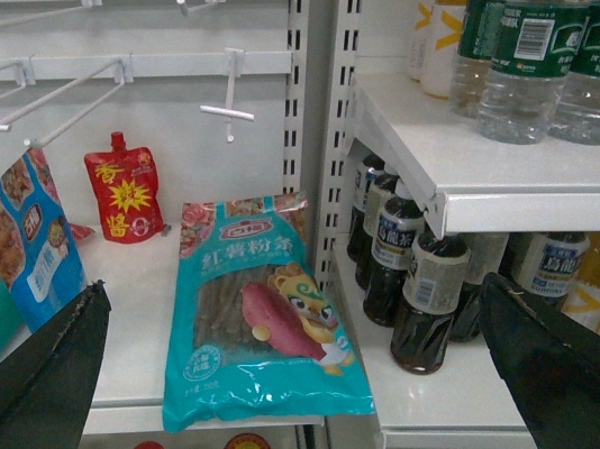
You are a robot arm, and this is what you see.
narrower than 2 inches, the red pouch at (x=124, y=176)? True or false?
False

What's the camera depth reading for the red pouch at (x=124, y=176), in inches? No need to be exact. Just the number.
26

